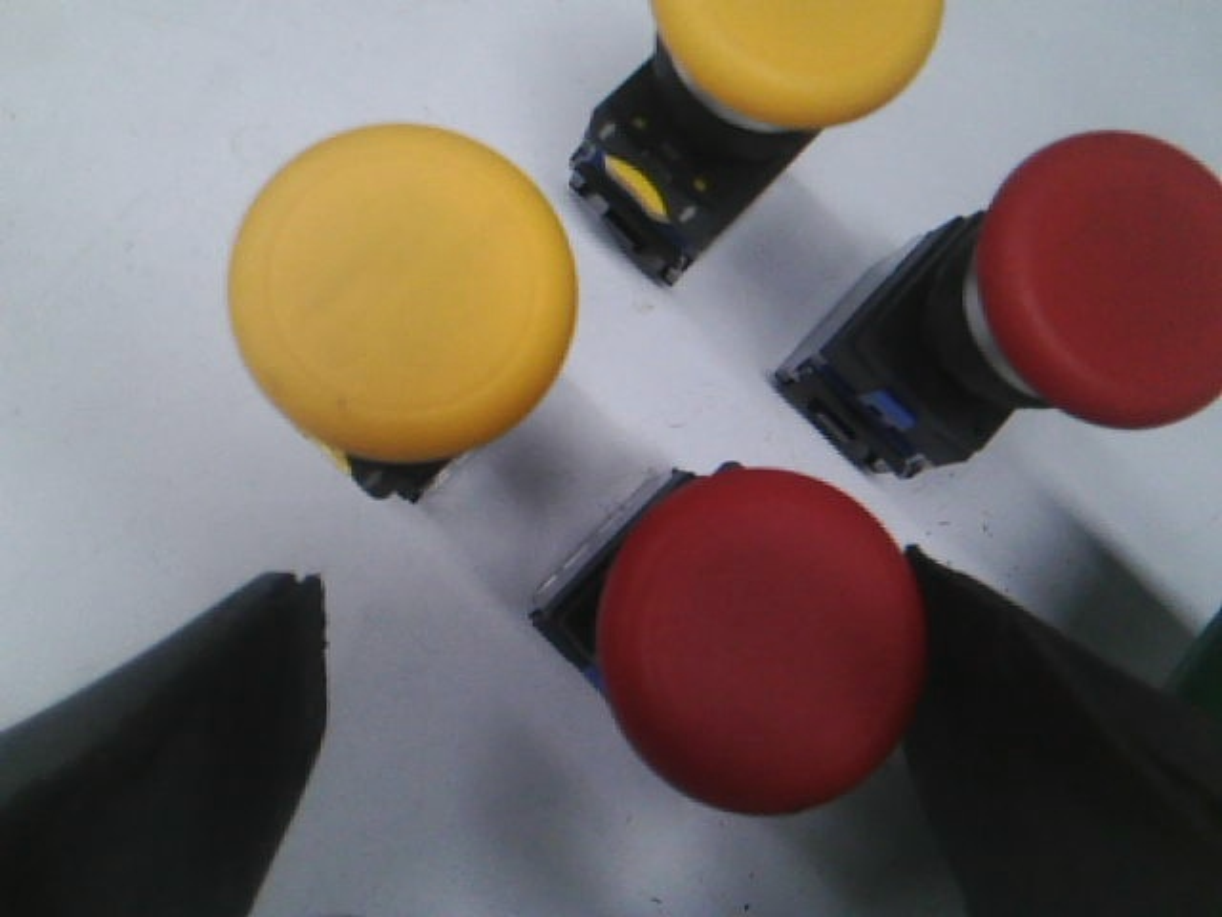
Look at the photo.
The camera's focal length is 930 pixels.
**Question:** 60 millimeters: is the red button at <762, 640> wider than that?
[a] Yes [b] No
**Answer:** [b]

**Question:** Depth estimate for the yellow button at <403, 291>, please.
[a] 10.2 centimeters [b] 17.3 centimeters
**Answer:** [a]

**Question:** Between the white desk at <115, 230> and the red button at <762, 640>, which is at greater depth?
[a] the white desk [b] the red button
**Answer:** [a]

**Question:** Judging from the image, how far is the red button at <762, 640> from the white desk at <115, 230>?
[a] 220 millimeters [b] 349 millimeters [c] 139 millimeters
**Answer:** [c]

